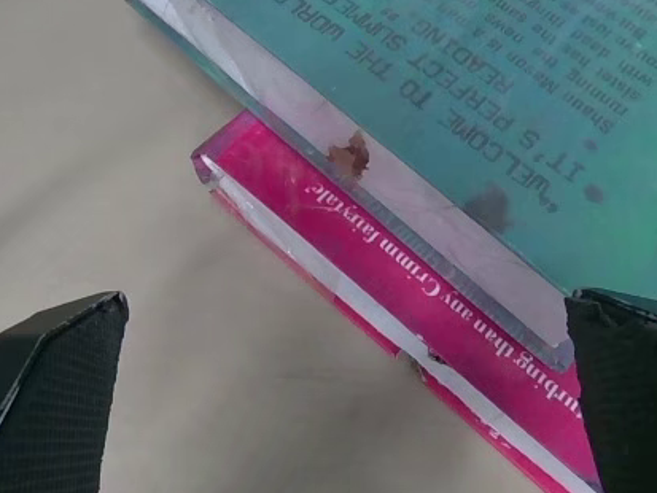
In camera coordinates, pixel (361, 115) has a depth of 138 mm.
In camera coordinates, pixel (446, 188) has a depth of 133 mm.
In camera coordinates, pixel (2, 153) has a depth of 188 mm.
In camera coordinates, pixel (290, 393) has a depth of 173 mm.
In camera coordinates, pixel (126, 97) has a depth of 195 mm.
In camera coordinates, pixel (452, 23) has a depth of 148 mm.
